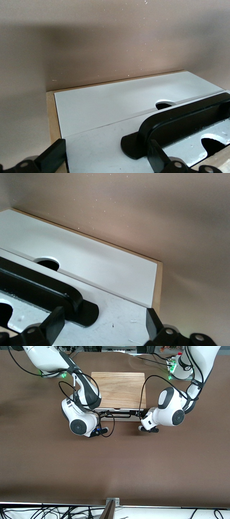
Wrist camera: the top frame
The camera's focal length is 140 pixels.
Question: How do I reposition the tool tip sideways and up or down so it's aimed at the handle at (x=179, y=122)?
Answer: right 0.094 m; up 0.015 m

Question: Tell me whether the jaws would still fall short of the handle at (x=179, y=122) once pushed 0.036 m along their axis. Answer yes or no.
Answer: no

